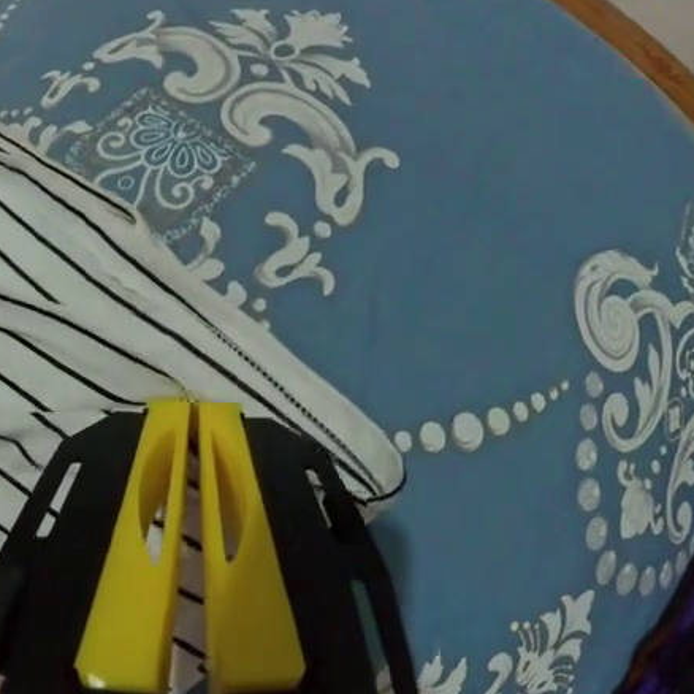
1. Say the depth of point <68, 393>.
Its depth is about 28.5 cm.
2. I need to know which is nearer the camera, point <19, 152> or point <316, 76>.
It looks like point <19, 152> is nearer.
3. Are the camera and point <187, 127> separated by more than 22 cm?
Yep
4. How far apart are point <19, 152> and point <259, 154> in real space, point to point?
I'd say 24.1 cm.
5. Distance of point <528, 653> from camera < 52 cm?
Yep
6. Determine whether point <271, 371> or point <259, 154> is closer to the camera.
Pretty sure it's point <271, 371>.
